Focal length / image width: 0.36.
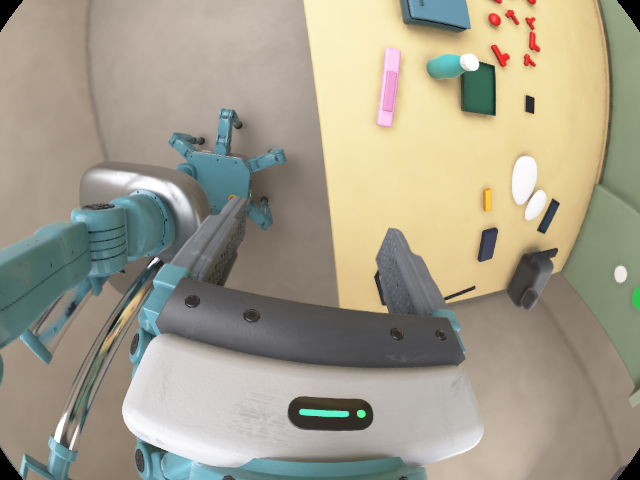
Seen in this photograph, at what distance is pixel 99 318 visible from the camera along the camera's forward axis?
3.129 feet

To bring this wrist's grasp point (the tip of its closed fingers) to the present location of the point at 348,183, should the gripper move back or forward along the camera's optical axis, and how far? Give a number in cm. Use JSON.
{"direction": "forward", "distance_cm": 36.2}

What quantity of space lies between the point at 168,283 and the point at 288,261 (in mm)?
1533

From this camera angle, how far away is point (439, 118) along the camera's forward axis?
423 mm

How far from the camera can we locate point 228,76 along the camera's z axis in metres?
0.93

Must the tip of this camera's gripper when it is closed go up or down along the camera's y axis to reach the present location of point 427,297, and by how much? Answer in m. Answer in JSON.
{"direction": "down", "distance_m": 0.033}

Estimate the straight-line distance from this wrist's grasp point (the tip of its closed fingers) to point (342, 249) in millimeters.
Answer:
468

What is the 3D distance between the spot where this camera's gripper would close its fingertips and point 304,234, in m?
1.32

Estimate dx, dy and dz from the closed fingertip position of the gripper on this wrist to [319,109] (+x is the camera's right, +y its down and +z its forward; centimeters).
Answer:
(0.2, -26.5, 27.3)

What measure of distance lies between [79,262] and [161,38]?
144.0cm

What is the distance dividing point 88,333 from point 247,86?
1761mm

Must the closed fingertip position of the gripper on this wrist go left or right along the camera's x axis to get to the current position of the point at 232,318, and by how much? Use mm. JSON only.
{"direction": "left", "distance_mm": 21}

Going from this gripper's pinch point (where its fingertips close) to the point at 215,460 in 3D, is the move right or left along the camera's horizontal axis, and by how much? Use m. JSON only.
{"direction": "left", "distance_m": 0.018}

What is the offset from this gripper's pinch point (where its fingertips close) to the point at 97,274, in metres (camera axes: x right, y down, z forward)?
(-0.352, 0.062, 0.088)

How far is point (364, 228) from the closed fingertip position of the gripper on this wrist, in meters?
0.44

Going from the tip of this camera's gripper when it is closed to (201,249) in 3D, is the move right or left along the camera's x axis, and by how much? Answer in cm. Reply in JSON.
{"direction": "left", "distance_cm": 4.8}

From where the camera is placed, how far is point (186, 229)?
0.45 meters

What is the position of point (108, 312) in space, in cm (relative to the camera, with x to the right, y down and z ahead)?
(-145.1, 49.7, 104.7)

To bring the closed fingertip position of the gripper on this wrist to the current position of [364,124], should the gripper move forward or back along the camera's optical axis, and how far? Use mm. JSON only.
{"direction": "forward", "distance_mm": 288}

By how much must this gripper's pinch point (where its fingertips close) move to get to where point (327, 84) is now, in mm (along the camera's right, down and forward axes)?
(18, -310, 241)
